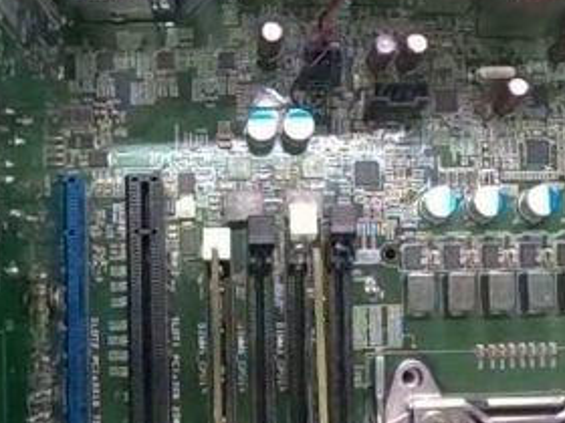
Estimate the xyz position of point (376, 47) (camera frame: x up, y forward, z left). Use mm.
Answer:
(41, 205, -23)

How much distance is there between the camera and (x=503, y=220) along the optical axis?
212 mm

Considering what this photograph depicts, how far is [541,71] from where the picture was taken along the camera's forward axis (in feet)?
0.718

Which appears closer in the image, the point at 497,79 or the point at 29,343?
the point at 29,343

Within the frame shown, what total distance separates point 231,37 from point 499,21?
0.228 ft

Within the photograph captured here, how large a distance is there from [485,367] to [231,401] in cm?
6.7

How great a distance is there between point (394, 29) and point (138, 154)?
7.6 centimetres

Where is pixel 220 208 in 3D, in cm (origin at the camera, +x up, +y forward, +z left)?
(0.0, 20.9, 1.6)

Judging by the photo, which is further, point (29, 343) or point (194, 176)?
point (194, 176)

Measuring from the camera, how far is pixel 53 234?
183mm

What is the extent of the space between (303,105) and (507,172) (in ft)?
0.187

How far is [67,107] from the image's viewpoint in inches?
8.27

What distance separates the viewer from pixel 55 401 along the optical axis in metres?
0.177

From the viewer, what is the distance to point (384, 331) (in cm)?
20.6

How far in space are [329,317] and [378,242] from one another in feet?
0.081

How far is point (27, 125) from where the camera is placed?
0.165m

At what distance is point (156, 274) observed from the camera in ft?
0.666

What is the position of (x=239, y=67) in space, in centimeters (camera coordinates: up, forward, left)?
(3.8, 21.5, 1.1)

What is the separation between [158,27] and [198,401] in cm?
9.9

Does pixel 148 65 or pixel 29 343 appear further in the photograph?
pixel 148 65

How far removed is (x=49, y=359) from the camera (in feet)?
0.568
